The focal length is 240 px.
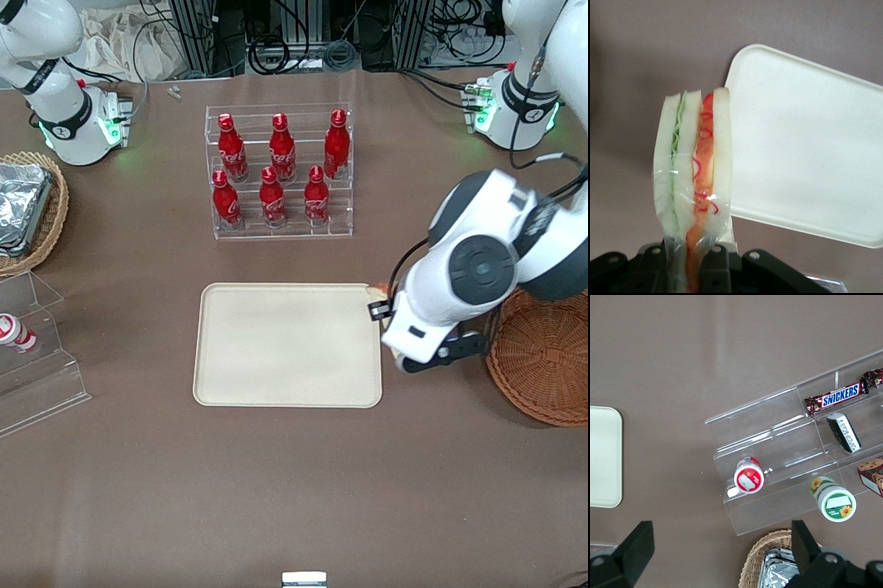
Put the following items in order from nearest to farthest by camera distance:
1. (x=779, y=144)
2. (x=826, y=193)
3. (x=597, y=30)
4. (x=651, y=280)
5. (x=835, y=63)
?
(x=651, y=280) < (x=597, y=30) < (x=835, y=63) < (x=779, y=144) < (x=826, y=193)

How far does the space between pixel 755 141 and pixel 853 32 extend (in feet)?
0.65

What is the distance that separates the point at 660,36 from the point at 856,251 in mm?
516

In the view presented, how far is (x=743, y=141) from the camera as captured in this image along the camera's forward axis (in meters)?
0.37

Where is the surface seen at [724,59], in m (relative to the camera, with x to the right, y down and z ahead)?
(-0.017, -0.119, 0.322)

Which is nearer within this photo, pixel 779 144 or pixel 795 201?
pixel 779 144

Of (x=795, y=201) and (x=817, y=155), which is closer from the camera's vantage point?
(x=817, y=155)

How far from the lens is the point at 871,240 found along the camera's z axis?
0.47m

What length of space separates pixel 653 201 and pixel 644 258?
32.1 centimetres

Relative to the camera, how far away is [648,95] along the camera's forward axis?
0.33 meters

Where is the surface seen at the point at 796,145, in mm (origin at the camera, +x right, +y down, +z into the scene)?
(94, -1, 378)

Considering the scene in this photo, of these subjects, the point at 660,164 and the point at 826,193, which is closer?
the point at 660,164

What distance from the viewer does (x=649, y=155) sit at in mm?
369

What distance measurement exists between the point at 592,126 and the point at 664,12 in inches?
7.66

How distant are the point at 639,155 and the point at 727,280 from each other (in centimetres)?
31.9

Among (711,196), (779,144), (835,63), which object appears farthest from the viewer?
(779,144)

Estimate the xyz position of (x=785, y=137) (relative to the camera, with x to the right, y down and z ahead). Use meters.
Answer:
(0.074, -0.014, 0.370)

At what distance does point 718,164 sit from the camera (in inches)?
4.99

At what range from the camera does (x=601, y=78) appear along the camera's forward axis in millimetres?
318

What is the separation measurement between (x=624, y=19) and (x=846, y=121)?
1.117ft

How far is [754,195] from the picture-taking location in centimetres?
40.8

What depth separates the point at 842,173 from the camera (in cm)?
40.4

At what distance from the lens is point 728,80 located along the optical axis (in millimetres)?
329
